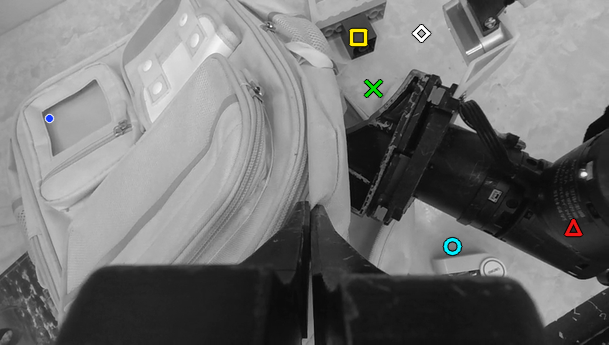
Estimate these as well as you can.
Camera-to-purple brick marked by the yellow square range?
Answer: about 382 millimeters
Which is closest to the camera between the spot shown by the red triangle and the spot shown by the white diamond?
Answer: the spot shown by the red triangle
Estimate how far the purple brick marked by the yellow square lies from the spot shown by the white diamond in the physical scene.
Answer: about 95 millimeters
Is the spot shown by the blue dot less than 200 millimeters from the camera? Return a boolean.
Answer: false
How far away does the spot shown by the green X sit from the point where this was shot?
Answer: about 399 millimeters
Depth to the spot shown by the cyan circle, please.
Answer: about 349 millimeters
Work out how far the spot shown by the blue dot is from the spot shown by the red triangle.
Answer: about 462 millimeters
